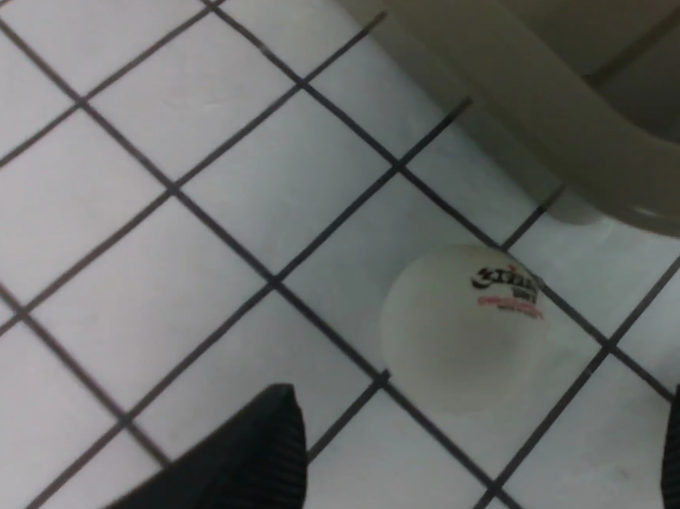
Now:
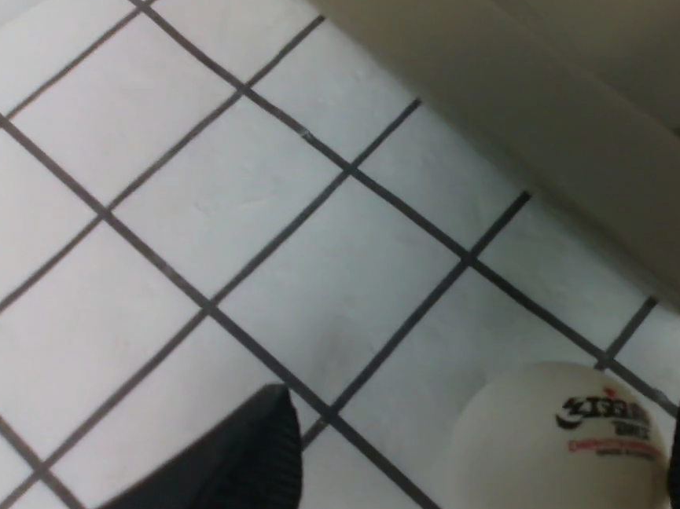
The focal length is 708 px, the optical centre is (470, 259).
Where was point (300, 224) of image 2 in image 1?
[256, 126]
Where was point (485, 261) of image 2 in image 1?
[411, 169]
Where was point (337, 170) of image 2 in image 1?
[291, 83]
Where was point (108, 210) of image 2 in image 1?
[84, 99]
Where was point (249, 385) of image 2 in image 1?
[207, 253]
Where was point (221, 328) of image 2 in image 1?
[183, 207]
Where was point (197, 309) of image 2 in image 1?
[163, 189]
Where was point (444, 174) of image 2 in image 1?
[382, 96]
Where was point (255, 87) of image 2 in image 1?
[222, 6]
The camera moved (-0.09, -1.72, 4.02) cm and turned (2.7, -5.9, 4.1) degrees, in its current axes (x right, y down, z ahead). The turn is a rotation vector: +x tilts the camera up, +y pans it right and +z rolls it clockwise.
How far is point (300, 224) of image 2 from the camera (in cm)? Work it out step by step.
Match in image 1: (256, 126)
Lens distortion: small
Without the rotation = (256, 126) rotated by (-2.7, 5.9, -4.1) degrees = (327, 176)
Disparity in y = 176 − 224 = -48 px
Pixels from centre = 176 − 259 = -83 px
Depth = (focal length × move down − pixels from centre × move ahead) / disparity = (708 × (-1.72) − (-83) × 4.02) / (-48) = (-1217.76 − (-333.66)) / (-48) = -884.1 / (-48) = 18.4 cm
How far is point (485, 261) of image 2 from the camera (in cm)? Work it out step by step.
Match in image 1: (411, 169)
Lens distortion: small
Without the rotation = (411, 169) rotated by (-2.7, 5.9, -4.1) degrees = (479, 205)
Disparity in y = 205 − 261 = -56 px
Pixels from centre = 205 − 259 = -54 px
Depth = (focal length × move down − pixels from centre × move ahead) / disparity = (708 × (-1.72) − (-54) × 4.02) / (-56) = (-1217.76 − (-217.08)) / (-56) = -1000.68 / (-56) = 17.9 cm
